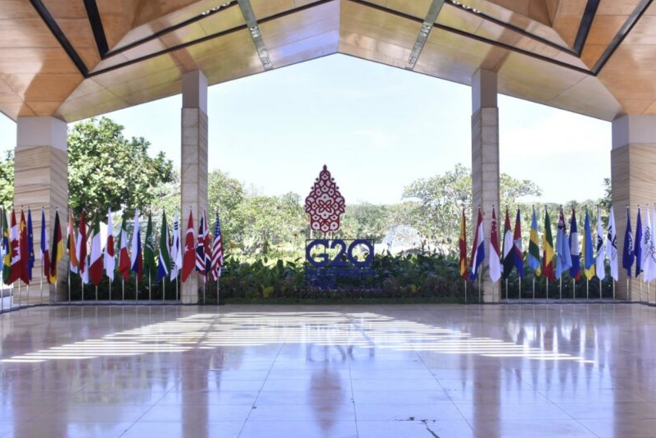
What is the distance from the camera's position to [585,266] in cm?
1384

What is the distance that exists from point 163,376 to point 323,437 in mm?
2694

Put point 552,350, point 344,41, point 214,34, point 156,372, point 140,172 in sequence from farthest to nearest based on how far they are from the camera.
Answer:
point 140,172, point 344,41, point 214,34, point 552,350, point 156,372

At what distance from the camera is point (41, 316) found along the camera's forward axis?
12.1 meters

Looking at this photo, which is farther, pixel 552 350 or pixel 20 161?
pixel 20 161

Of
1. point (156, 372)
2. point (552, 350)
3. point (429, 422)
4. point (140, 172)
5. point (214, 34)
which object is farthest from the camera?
point (140, 172)

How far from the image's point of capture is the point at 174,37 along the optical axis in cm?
1242

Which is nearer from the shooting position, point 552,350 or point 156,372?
point 156,372

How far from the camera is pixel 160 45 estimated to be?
500 inches

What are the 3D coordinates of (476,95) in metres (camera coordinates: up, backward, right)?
(3.06, -15.25, 3.68)

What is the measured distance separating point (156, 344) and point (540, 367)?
200 inches

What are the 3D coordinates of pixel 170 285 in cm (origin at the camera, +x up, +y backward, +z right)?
(-164, -1510, -385)

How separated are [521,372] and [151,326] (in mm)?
6619

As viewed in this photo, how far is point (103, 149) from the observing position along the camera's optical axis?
65.4 ft

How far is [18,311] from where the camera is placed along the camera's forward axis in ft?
43.1

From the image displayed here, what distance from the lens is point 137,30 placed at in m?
11.5

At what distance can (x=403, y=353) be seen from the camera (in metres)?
7.70

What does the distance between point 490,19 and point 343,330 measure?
21.8 ft

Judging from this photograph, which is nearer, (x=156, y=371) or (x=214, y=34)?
(x=156, y=371)

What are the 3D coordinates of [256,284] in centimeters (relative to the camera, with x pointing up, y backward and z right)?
(-158, -1494, -173)

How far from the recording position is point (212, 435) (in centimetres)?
439

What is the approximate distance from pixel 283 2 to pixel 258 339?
22.5 ft

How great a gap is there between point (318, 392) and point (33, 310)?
9.85 metres
